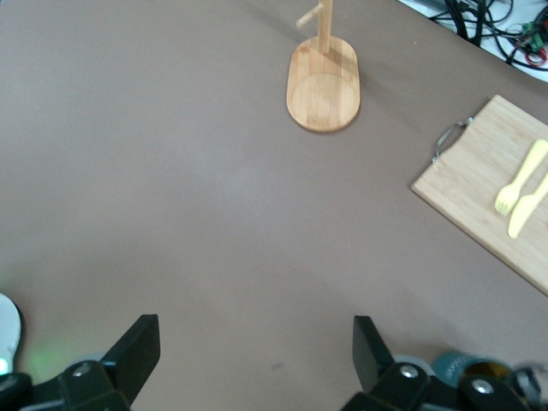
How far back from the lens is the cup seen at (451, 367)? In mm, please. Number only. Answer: 432
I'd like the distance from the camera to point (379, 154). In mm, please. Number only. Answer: 590
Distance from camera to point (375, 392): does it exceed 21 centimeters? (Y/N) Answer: N
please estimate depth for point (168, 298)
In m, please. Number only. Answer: 0.544
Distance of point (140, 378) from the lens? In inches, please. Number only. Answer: 5.2
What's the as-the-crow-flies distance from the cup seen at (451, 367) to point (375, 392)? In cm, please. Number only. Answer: 42.8
